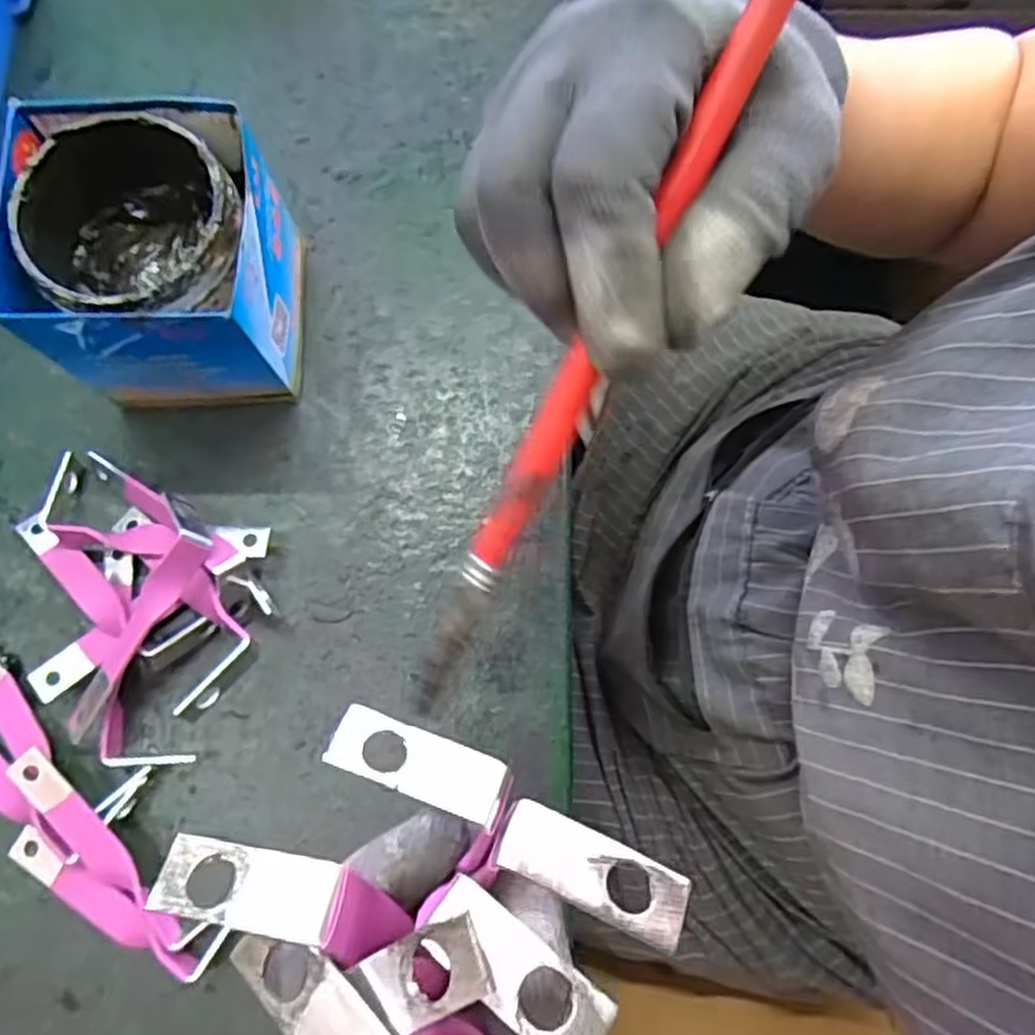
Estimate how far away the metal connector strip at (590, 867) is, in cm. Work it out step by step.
Edge pixels: (504, 827), (683, 921)
Real span ~ 4.2 cm
Apparent span = sqrt((683 - 504)**2 + (921 - 827)**2) = 202 px
Focal length ~ 760 px
Distance from the camera = focal length * real span / apparent span = 760 * 4.2 / 202 = 15.8 cm
